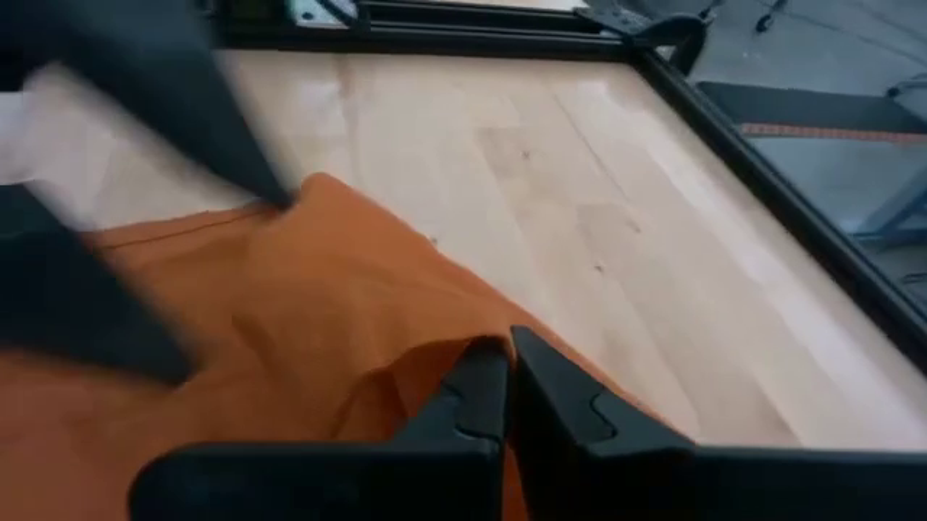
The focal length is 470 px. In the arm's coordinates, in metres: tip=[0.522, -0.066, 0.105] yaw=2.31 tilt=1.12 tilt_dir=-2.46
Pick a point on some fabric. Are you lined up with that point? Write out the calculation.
Fabric: pixel (291, 382)
Spot straight below the gripper: (461, 493)
Offset right in the picture ≈ -0.070 m
Offset up in the picture ≈ 0.031 m
Picture right, in the arm's axes = (cos(yaw), sin(yaw)) = (cos(2.31), sin(2.31)) = (-0.674, 0.739)
Picture up, in the arm's axes = (-sin(yaw), cos(yaw)) = (-0.739, -0.674)
Move = offset right * picture right + offset up * picture up = -0.070 * (-0.674, 0.739) + 0.031 * (-0.739, -0.674) = (0.024, -0.073) m
New position = tip + move = (0.522, -0.066) + (0.024, -0.073) = (0.546, -0.139) m
Length of the move = sqrt(0.024^2 + (-0.073)^2) = 0.077 m
Lined up (within 0.02 m)? 0.077 >= 0.02, so no
